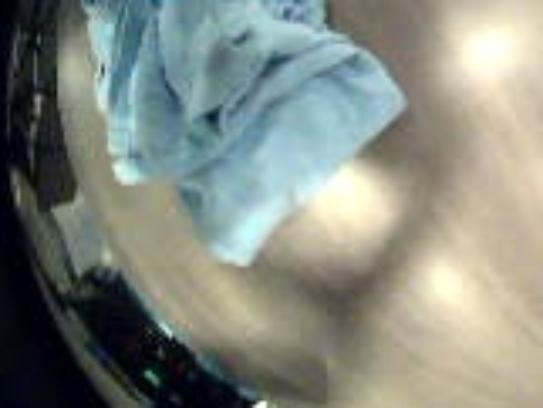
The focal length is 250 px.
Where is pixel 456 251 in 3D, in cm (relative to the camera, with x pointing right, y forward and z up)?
(15.5, 19.9, -5.5)

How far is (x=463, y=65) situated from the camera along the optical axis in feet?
0.472

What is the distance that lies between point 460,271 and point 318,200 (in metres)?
0.148

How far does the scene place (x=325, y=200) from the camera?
21.7 cm

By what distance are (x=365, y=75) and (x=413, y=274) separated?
180 mm

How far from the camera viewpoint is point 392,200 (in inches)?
7.91

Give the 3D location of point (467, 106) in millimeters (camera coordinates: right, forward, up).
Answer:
(149, 154, 75)

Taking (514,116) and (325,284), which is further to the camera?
(325,284)

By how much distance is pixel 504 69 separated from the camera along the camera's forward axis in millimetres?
130

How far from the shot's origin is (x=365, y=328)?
25.4cm

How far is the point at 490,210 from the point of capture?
17.6 centimetres

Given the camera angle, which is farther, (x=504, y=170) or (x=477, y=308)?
(x=477, y=308)

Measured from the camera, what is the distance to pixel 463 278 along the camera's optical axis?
0.207 metres

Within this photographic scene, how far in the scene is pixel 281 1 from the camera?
0.173 meters

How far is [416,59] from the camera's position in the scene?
0.157m

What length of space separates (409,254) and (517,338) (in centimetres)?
20.7

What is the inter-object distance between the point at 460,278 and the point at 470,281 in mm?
13

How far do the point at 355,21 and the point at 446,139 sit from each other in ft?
0.413

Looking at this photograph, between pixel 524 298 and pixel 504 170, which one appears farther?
pixel 524 298

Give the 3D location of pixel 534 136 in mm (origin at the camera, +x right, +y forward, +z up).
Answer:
(225, 138, 46)
